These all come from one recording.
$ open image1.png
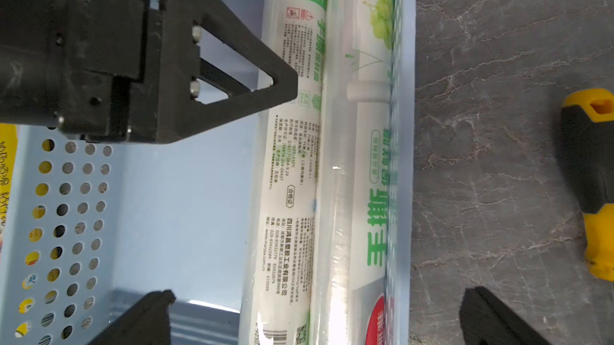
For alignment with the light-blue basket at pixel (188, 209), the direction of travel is left.
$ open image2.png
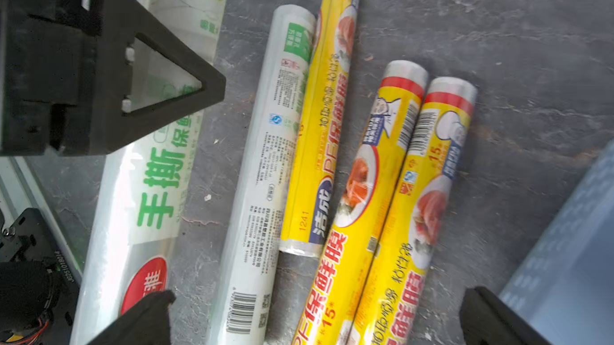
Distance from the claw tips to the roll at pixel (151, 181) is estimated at 12.4 cm.
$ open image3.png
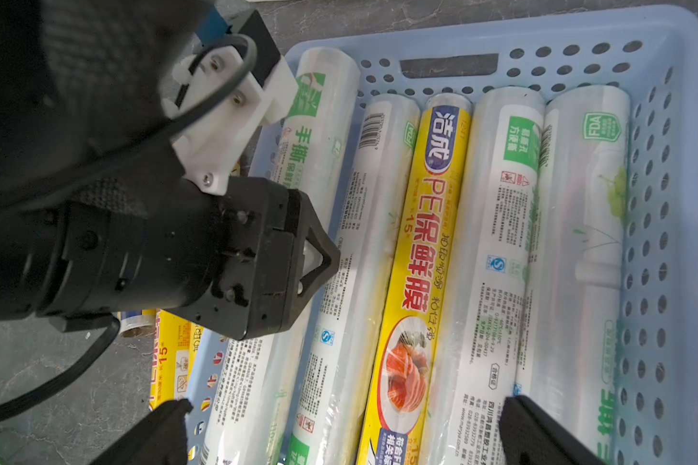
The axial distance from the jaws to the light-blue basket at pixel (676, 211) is 8.2 cm.
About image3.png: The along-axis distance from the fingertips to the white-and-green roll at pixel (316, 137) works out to 17.6 cm.
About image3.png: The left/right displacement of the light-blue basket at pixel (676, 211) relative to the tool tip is 15.9 cm to the right.
